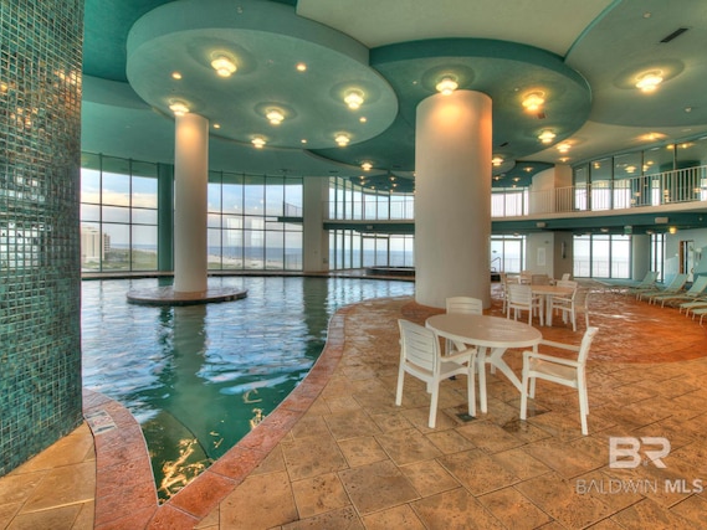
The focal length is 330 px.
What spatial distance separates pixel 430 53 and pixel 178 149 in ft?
23.5

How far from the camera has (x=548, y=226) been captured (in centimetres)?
1320

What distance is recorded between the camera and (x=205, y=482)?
6.08ft

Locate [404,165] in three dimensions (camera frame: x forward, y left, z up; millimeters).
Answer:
(15229, -2335, 4547)

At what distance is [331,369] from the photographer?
3.77m

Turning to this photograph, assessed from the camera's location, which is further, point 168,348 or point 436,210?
point 436,210

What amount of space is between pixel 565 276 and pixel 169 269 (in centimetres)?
1770

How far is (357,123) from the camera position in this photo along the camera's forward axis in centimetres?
964

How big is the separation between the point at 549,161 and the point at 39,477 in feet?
57.1

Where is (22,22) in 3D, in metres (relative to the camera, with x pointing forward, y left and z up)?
(1.98, 1.97, 1.44)

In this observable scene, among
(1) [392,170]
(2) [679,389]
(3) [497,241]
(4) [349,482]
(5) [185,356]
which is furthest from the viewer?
(3) [497,241]

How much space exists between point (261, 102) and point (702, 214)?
13.2 m

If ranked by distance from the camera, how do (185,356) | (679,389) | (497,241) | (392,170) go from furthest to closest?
1. (497,241)
2. (392,170)
3. (185,356)
4. (679,389)

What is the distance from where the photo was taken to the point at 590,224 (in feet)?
39.6

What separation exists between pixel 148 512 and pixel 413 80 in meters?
7.64

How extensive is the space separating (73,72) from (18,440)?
95.0 inches

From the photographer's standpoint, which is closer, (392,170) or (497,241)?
(392,170)

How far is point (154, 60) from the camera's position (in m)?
6.43

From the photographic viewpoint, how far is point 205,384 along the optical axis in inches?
143

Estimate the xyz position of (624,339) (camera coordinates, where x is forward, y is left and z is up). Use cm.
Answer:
(515, -418, -115)

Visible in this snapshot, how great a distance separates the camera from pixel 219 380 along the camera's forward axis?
12.2 ft

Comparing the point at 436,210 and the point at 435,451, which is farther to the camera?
the point at 436,210

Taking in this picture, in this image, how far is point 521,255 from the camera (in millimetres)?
20093
